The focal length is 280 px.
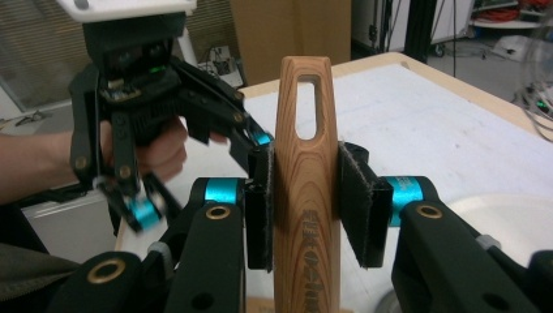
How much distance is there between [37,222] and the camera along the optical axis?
4.306 feet

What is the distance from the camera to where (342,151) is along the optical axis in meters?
0.09

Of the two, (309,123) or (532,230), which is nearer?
(532,230)

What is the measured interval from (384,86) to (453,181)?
9.77 inches

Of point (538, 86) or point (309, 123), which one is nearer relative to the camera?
point (309, 123)

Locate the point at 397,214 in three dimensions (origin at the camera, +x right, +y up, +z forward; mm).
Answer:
(31, -15, 73)

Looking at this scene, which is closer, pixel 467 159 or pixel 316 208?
pixel 316 208

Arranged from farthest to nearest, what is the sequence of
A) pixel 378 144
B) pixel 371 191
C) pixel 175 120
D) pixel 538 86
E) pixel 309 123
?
pixel 538 86, pixel 309 123, pixel 378 144, pixel 175 120, pixel 371 191

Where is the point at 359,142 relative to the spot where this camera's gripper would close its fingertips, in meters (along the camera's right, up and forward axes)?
(0.104, 0.024, 0.275)

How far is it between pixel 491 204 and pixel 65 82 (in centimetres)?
291.7

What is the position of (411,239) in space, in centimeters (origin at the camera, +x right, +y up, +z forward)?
(3.0, -1.9, 6.3)

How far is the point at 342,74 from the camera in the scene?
602mm

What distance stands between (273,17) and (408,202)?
73.30 inches

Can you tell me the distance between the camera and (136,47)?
6.72 inches

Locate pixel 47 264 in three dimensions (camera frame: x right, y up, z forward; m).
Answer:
(-0.330, -0.156, 0.405)

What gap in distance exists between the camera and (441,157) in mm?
340

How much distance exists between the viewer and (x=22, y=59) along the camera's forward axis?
7.100 ft

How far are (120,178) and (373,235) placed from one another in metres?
0.13

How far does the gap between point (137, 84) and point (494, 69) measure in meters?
2.35

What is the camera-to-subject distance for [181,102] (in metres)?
0.19

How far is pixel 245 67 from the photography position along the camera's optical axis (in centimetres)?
187.0

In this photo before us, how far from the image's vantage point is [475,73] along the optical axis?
1.88 m

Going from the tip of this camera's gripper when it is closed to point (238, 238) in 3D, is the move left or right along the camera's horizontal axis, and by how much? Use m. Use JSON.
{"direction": "left", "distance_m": 0.017}

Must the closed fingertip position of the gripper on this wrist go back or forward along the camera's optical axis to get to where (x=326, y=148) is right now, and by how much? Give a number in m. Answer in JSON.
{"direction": "back", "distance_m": 0.023}

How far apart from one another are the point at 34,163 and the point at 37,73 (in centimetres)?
264.9

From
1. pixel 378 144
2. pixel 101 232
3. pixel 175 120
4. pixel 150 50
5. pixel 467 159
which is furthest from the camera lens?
pixel 101 232

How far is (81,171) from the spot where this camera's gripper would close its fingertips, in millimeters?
115
